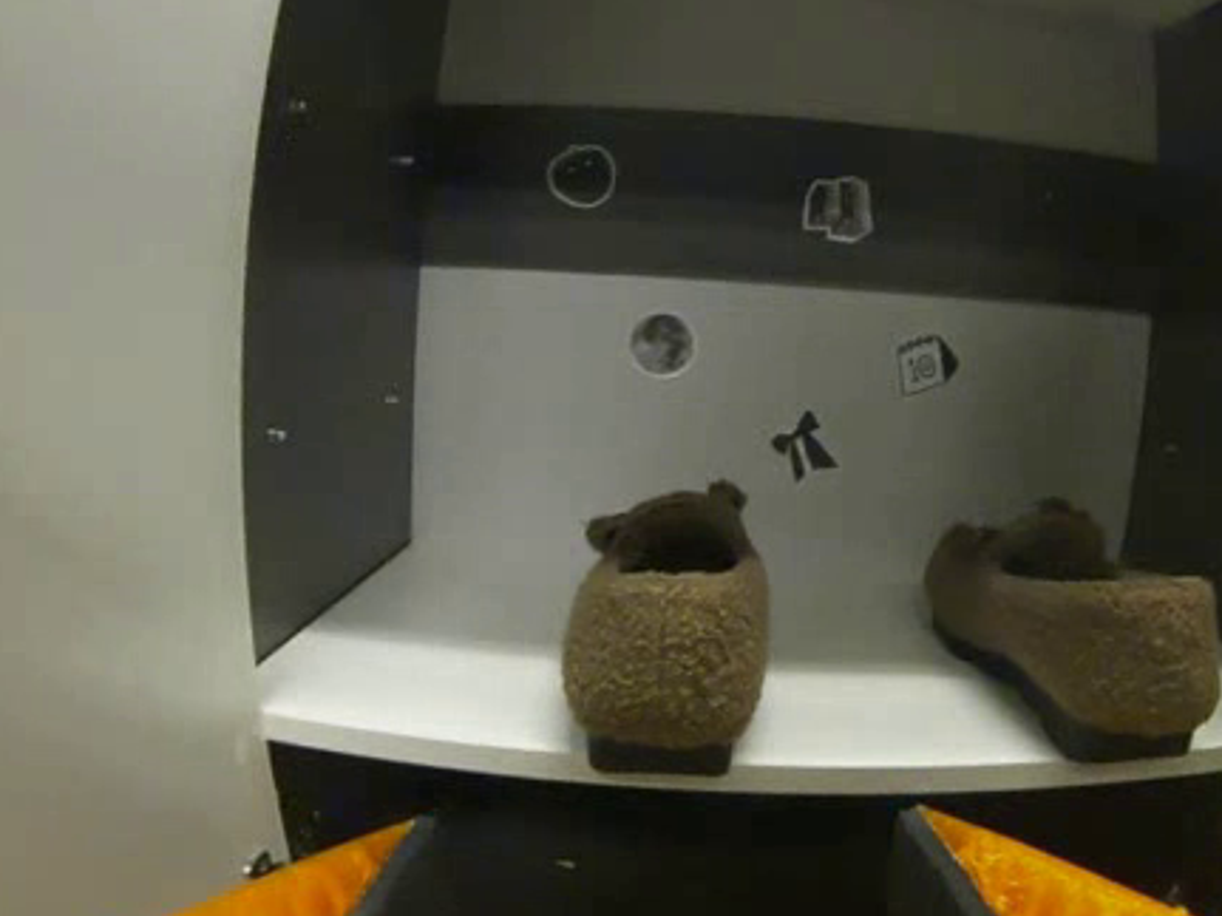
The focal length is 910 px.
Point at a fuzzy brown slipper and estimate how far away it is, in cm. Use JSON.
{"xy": [673, 591], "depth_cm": 33.2}
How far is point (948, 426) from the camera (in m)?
0.581
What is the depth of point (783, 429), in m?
0.580
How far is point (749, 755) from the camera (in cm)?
33.5
